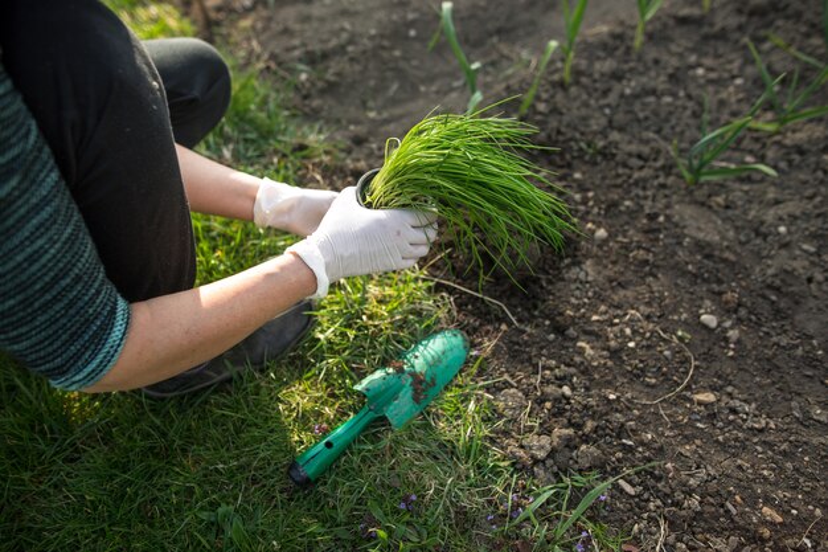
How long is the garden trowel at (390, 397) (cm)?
approximately 25.4 centimetres

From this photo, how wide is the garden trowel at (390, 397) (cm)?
approximately 6.7 centimetres

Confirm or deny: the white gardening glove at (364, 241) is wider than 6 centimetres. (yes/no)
yes

